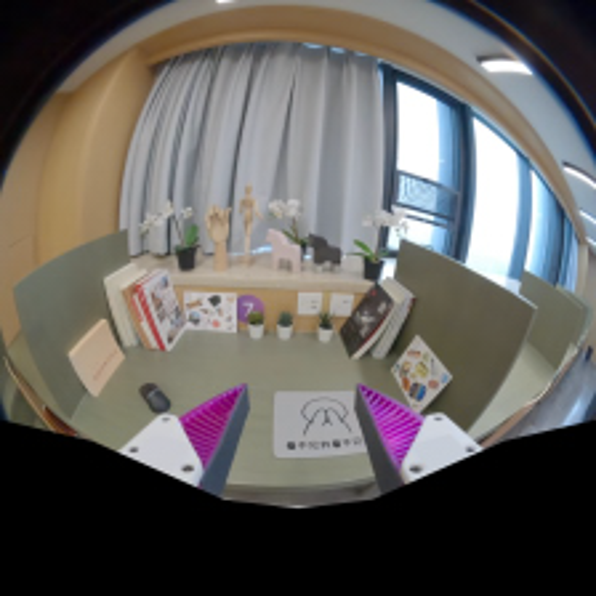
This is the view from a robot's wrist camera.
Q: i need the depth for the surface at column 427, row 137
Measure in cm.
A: About 107.5cm
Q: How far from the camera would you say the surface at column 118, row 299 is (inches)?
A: About 23.6in
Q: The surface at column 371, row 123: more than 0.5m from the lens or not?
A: Yes
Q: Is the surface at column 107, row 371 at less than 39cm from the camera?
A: No
